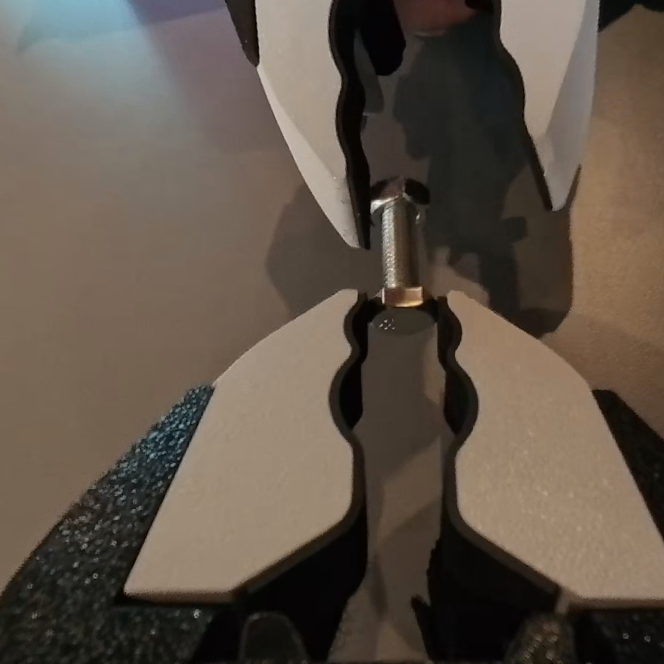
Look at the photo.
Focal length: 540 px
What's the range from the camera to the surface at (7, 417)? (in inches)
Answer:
8.5 in
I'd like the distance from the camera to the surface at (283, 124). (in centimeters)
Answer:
15.2 cm
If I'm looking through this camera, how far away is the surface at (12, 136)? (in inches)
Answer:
11.8 in
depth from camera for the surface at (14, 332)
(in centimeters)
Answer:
23.4 cm
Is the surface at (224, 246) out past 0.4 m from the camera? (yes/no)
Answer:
no
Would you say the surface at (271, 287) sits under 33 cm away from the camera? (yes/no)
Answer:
yes
